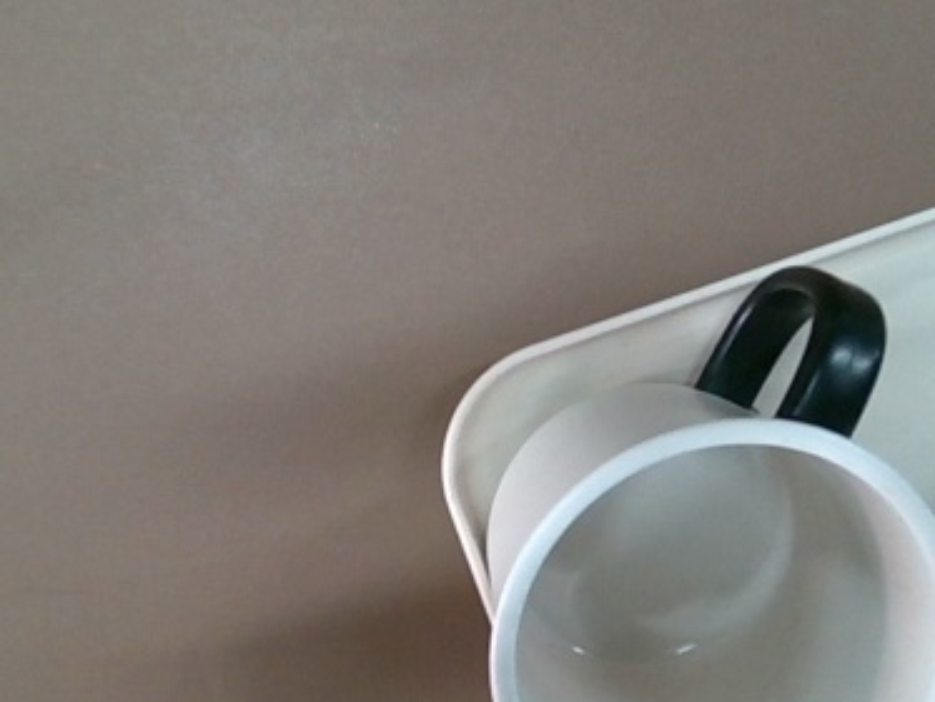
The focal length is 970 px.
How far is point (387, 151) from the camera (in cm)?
25.3
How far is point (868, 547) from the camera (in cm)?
22.5
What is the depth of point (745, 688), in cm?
25.9
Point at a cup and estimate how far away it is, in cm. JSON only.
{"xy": [728, 595], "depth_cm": 27.9}
